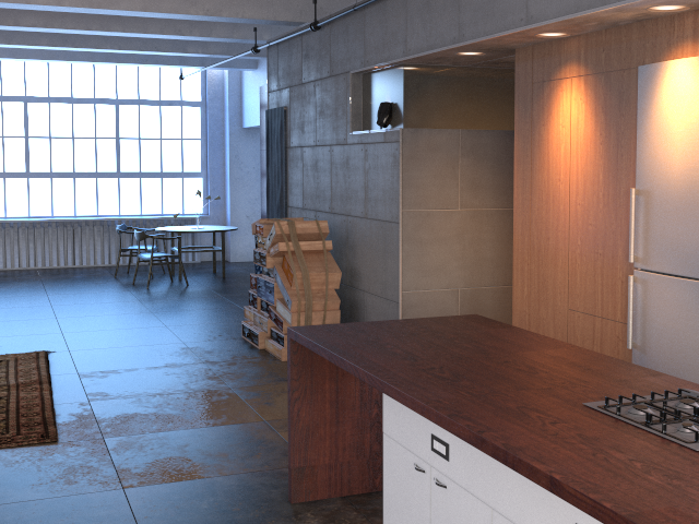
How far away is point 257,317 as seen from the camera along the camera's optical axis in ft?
32.7

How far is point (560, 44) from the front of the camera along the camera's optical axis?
6639 millimetres

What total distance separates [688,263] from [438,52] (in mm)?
3045

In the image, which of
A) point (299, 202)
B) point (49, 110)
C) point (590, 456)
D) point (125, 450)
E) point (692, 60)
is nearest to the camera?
point (590, 456)

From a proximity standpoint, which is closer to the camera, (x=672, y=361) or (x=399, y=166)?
(x=672, y=361)

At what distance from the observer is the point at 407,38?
26.1 ft

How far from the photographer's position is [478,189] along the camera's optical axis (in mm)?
8485

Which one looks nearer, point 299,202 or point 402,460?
point 402,460

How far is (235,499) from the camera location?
17.7 feet

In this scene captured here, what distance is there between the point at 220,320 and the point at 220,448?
5239mm

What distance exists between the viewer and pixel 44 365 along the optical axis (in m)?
8.95

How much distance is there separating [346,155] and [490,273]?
76.8 inches

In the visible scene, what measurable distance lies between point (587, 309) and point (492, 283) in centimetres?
218

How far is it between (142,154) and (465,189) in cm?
1087

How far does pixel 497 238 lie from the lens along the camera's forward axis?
8591 millimetres

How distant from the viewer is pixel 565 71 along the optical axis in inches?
260

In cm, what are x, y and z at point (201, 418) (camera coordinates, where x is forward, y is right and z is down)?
(712, -106, 113)

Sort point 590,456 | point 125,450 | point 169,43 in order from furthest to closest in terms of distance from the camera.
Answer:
point 169,43
point 125,450
point 590,456

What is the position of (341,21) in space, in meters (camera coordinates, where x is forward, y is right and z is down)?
(9.51, -0.08, -2.37)

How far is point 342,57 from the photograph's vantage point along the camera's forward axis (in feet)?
31.2

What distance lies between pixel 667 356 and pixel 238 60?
12514 millimetres

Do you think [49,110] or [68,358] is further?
[49,110]

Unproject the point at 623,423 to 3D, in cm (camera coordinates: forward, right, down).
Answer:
(324, 93, 55)
